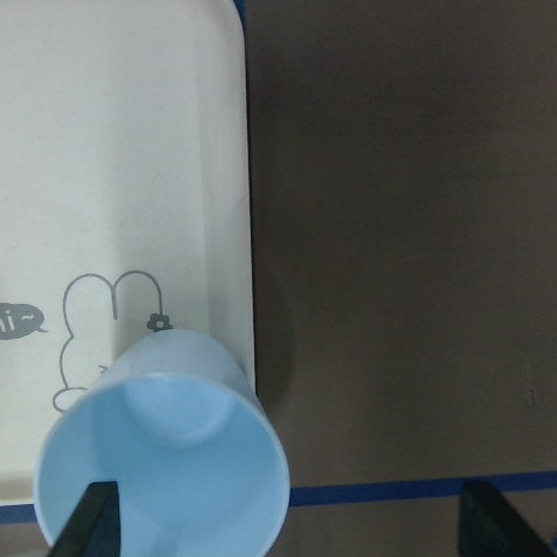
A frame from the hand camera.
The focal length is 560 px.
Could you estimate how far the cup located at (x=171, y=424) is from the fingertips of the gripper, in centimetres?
Around 10.3 cm
